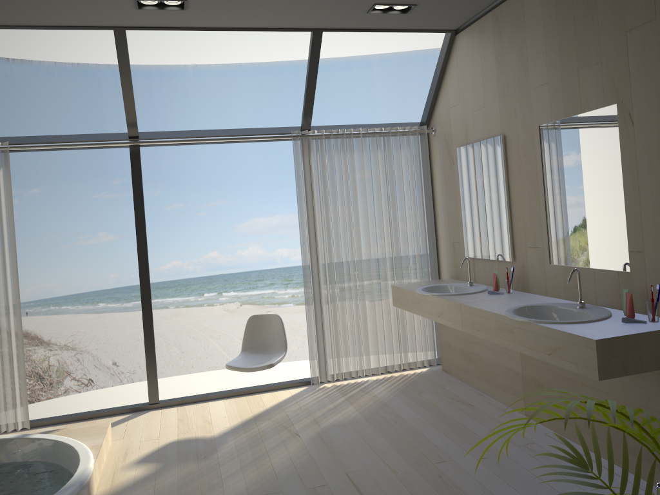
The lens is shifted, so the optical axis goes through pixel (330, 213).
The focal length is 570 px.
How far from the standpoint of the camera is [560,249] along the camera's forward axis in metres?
3.44

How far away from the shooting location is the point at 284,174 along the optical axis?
14.9m

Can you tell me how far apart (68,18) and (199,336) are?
468 inches

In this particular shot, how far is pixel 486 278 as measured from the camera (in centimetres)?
429

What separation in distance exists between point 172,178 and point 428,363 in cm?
1092

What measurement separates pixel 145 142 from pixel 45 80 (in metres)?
10.8

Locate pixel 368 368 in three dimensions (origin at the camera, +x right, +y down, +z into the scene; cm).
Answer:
(33, 130, 476)

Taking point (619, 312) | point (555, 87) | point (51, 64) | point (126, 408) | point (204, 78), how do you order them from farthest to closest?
point (204, 78) > point (51, 64) > point (126, 408) > point (555, 87) > point (619, 312)

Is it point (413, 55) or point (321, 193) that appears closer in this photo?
point (321, 193)

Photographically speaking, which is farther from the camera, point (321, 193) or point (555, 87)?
point (321, 193)

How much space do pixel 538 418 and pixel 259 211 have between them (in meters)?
13.7

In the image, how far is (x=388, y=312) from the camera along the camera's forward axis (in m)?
4.82

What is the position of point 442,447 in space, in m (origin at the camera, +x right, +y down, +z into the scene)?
(0.65, 1.36, 3.30)

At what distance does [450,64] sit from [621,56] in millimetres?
1848

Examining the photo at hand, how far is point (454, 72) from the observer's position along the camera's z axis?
4530 millimetres

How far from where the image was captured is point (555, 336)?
2683 millimetres

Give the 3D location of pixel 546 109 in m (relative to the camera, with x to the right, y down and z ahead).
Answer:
(1.31, -0.63, 3.46)

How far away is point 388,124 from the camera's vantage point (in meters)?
5.02

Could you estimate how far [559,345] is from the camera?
2.67 m

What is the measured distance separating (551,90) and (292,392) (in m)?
2.95

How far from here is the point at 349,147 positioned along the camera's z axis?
15.8 ft

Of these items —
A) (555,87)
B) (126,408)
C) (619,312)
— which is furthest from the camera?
(126,408)

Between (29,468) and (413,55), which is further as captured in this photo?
(413,55)
